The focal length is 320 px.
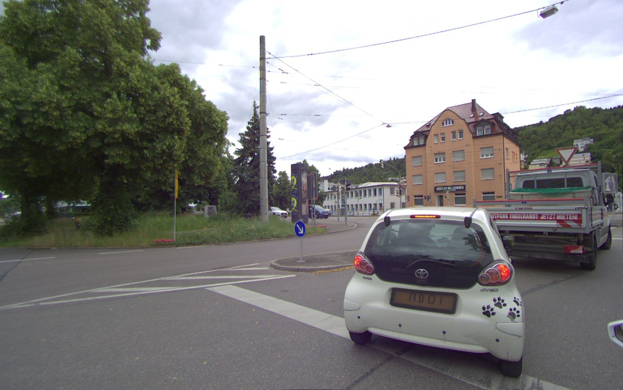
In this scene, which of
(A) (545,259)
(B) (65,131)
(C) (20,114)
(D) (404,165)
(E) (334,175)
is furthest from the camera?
(D) (404,165)

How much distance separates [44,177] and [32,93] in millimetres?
11994

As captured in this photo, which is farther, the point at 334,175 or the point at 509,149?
the point at 509,149

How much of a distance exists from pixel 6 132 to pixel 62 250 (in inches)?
190

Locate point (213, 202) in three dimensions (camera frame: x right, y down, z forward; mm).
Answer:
(-12251, 611, 38875)

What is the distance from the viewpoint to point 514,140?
182 feet

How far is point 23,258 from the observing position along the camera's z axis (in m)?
10.1

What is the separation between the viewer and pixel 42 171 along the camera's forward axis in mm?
18966

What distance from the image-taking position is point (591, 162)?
26.4 ft

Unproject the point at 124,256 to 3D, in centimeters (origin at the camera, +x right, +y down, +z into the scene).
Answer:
(-597, 179, 1007)

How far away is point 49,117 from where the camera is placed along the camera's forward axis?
1302cm

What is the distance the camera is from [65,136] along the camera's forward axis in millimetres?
13620

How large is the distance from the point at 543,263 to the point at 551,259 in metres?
0.92

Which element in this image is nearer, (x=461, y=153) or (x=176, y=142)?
(x=176, y=142)

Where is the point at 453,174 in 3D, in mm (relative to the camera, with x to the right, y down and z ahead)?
(22702, -3561, 52017)

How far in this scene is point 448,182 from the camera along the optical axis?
52.3m

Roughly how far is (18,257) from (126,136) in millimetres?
7258

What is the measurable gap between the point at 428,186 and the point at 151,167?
1859 inches

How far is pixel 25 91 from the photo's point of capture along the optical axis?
12721mm

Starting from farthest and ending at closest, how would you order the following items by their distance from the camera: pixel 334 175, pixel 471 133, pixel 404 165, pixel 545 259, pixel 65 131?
pixel 404 165
pixel 471 133
pixel 334 175
pixel 65 131
pixel 545 259

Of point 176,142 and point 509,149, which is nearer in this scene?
point 176,142

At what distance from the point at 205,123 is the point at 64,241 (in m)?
8.94

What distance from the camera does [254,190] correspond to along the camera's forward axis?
31036 millimetres
